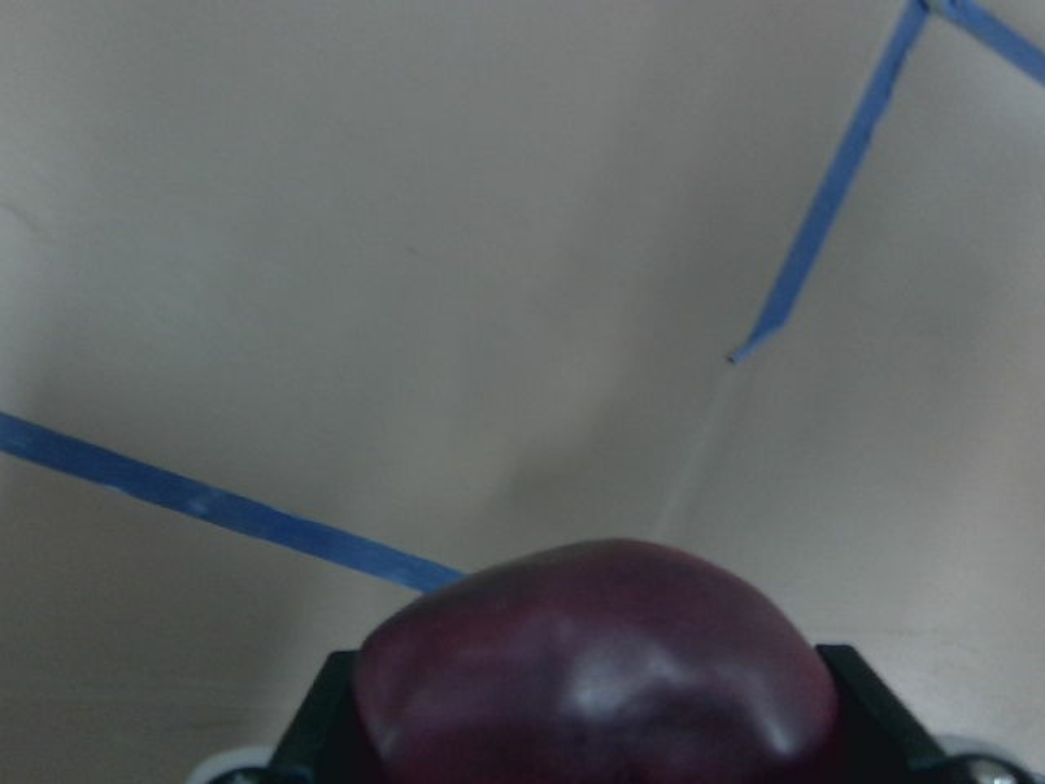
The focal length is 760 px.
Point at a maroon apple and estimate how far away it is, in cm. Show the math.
Location: (618, 660)
Opposite edges: (358, 662), (820, 662)
Size in pixels = 820 - 358 = 462 px
True size ≈ 8.6 cm
Depth = focal length · true size / size in pixels = 760 · 8.6 / 462 = 14.1 cm
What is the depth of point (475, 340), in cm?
22.7
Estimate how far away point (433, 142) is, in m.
0.218
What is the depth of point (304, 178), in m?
0.212
